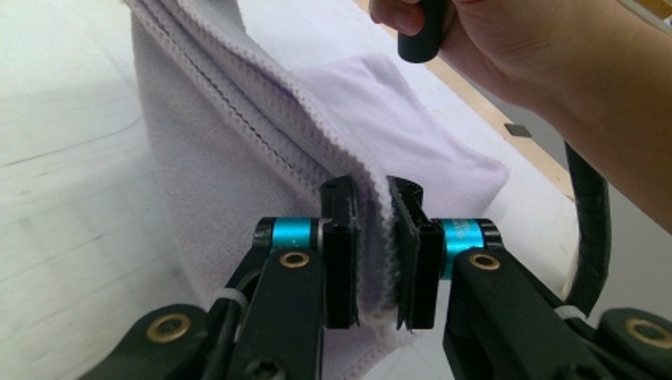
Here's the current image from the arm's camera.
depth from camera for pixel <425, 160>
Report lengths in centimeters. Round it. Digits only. 28
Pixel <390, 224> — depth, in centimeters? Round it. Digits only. 9
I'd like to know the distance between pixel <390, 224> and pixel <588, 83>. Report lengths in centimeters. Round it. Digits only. 13
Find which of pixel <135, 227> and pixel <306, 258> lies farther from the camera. pixel <135, 227>
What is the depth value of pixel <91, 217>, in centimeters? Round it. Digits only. 17
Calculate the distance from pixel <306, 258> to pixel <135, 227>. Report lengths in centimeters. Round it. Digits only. 14
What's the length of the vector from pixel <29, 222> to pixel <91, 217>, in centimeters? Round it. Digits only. 2
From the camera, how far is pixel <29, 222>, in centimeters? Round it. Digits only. 16
